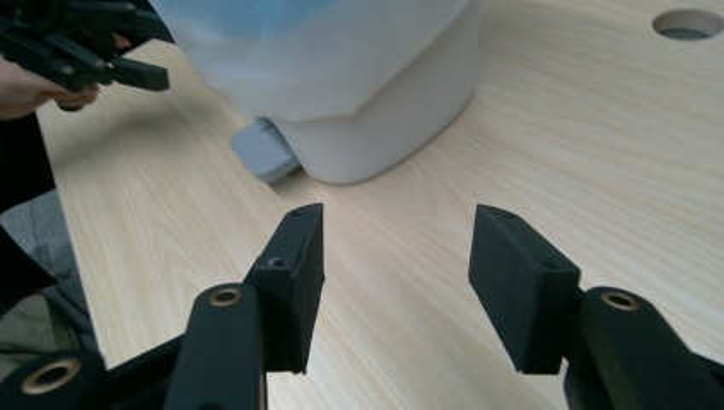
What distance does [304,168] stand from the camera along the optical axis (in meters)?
0.290

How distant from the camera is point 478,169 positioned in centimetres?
26.9

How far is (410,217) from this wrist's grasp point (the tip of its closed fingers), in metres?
0.148

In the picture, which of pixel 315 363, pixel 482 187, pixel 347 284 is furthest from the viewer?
pixel 482 187

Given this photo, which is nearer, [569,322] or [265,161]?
[569,322]

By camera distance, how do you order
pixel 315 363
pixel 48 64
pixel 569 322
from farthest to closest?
pixel 48 64, pixel 315 363, pixel 569 322

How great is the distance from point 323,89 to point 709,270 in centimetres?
22.7

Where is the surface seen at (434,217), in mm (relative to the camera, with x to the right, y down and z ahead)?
(51, 8, 254)

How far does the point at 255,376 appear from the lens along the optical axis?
51mm

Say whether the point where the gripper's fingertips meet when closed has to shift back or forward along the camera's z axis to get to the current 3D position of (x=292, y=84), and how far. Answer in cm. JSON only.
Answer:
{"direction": "forward", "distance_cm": 8.5}

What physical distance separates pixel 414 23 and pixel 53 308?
1.428ft

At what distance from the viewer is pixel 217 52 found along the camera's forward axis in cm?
20.0

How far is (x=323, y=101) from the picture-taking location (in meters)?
0.207

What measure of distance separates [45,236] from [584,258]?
5.617ft

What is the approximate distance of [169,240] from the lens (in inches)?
11.74

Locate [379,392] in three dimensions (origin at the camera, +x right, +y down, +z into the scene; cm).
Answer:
(1.0, 10.0, 19.8)

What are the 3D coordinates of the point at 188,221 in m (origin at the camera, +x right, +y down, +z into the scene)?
(-0.142, 0.012, 0.307)

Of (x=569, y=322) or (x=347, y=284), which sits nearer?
(x=569, y=322)

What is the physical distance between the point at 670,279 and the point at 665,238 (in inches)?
1.03

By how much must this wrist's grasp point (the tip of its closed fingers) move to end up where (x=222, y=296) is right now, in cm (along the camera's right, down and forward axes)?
(-3.5, 0.9, -4.2)

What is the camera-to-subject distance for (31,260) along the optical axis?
480mm

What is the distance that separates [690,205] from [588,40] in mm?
183

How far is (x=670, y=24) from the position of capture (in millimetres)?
329

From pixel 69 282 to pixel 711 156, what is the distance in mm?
610

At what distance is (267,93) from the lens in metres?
0.208

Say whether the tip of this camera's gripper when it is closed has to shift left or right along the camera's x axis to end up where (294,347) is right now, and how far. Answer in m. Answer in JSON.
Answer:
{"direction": "left", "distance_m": 0.023}

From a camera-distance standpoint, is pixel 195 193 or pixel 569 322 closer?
pixel 569 322
